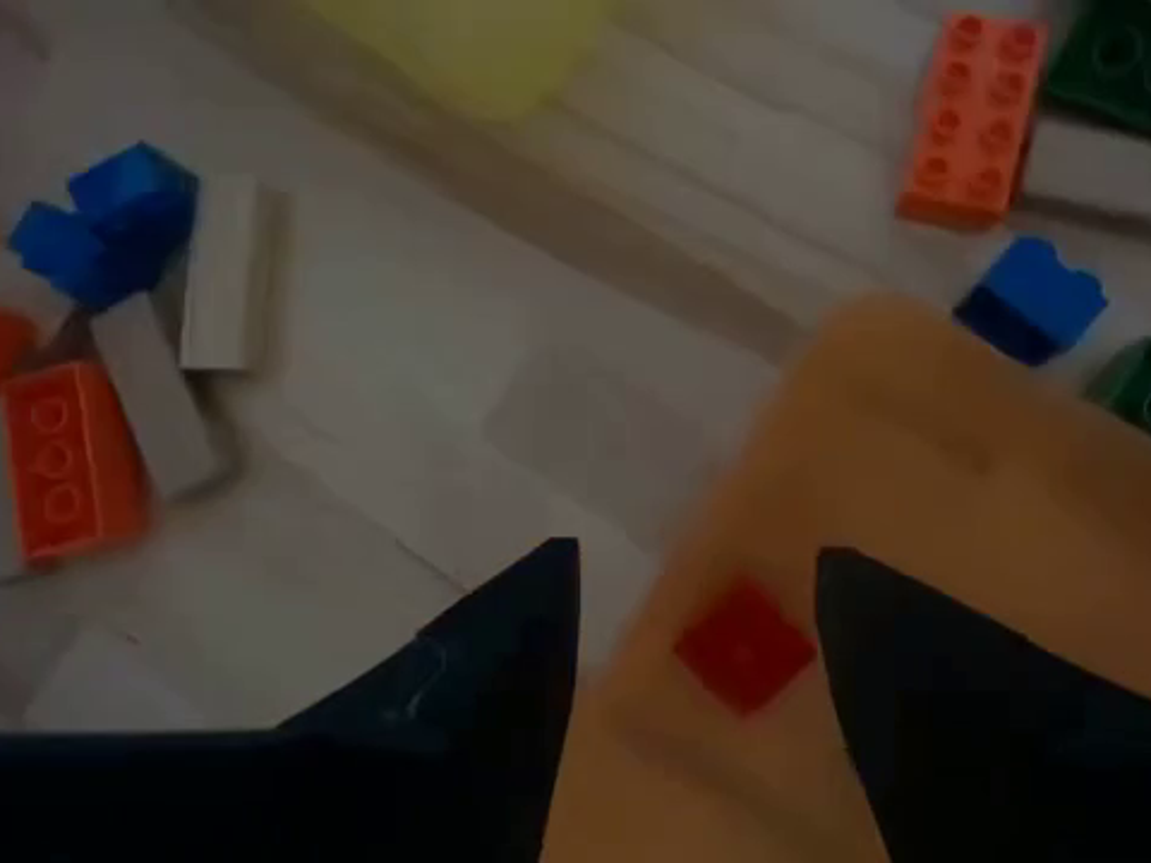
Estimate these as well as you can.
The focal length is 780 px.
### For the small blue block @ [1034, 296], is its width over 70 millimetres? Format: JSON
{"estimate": false}

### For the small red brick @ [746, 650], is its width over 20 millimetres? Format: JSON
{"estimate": true}

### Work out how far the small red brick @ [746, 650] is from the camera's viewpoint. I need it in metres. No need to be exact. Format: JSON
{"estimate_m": 0.24}

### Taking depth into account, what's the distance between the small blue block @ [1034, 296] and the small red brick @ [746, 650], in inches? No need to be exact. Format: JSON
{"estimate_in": 5}

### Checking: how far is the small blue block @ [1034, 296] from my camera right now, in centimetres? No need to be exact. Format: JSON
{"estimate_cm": 23}

